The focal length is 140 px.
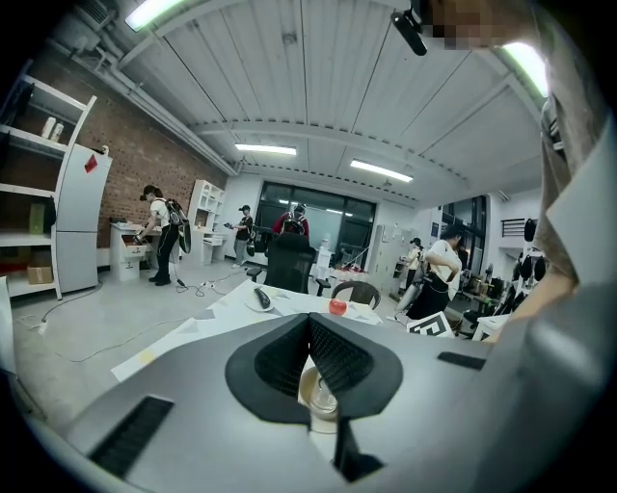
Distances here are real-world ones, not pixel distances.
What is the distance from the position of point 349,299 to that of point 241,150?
12.866ft

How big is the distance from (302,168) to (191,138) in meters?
2.65

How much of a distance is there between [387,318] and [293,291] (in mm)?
1930

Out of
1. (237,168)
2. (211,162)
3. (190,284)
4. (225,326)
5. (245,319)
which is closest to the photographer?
(225,326)

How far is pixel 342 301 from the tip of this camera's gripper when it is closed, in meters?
0.55

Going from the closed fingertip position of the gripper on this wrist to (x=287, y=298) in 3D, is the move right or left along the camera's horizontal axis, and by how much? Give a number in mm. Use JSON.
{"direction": "left", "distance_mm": 100}

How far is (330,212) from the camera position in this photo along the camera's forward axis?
4.22 meters

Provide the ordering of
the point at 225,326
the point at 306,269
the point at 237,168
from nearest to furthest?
the point at 225,326 → the point at 306,269 → the point at 237,168

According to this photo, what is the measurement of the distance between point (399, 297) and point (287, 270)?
3289 millimetres

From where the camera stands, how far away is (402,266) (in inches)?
139.28

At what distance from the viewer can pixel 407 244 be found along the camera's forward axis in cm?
350.5

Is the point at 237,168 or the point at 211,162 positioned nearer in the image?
the point at 211,162

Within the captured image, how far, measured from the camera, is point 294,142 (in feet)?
8.32

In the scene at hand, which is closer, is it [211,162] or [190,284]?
[190,284]

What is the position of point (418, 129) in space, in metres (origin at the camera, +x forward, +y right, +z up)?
(1.443, 1.596, 1.618)

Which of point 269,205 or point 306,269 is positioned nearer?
point 306,269

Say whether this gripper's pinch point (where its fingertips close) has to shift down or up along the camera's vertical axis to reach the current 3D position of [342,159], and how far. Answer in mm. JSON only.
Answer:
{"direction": "up", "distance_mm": 1857}

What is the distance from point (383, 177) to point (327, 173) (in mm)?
1449

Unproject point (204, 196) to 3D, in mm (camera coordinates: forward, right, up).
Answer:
(2917, -2372, 1076)

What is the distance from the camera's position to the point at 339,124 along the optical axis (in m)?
1.87

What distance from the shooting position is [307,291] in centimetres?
143.3

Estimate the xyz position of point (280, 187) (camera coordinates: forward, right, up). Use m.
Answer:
(4.244, -0.810, 1.702)

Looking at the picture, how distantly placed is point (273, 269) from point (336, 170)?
3079mm

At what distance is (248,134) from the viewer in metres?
2.39

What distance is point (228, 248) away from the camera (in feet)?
12.62

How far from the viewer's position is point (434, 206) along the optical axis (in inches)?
128.17

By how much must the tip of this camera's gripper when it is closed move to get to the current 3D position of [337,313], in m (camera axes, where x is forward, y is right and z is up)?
(0.459, 0.123, -0.244)
